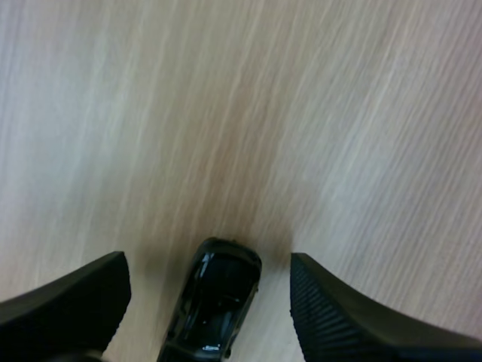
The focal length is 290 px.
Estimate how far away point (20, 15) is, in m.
0.107
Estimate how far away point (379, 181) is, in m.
0.125
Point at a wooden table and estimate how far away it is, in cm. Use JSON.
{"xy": [226, 113], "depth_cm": 11.7}
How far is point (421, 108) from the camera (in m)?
0.119
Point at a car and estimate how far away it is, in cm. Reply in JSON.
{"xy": [214, 301], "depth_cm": 11.1}
